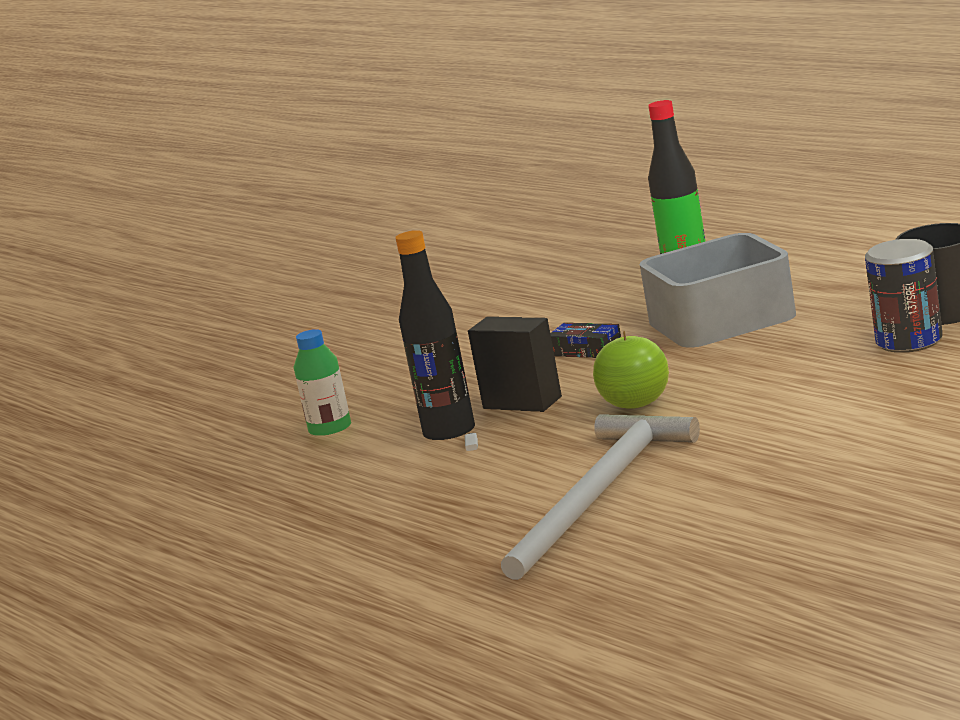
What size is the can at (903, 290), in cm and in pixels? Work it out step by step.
Real size ≈ 12.5 cm
Edges: (897, 239), (911, 351)
Apparent size = √((911 - 897)² + (351 - 239)²) = 113 px
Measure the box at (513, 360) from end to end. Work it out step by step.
Real size ≈ 10.7 cm
Edges: (506, 317), (523, 410)
Apparent size = √((523 - 506)² + (410 - 317)²) = 95 px
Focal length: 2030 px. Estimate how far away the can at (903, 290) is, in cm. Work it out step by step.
Distance = focal length · real size / apparent size = 2030 · 12.5 / 113 = 224.6 cm
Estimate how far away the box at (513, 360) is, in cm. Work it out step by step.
Distance = focal length · real size / apparent size = 2030 · 10.7 / 95 = 228.6 cm
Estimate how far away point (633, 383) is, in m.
2.20
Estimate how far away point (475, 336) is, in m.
2.29
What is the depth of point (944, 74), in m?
3.34
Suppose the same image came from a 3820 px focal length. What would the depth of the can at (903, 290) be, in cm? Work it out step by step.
Distance = focal length · real size / apparent size = 3820 · 12.5 / 113 = 422.6 cm
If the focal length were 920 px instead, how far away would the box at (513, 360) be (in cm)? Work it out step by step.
Distance = focal length · real size / apparent size = 920 · 10.7 / 95 = 103.6 cm
